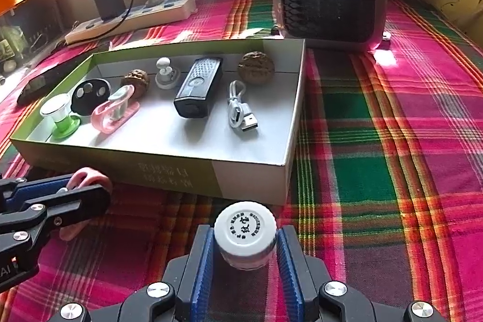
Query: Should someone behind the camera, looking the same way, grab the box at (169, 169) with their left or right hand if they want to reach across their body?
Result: right
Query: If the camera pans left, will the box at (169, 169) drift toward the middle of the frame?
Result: yes
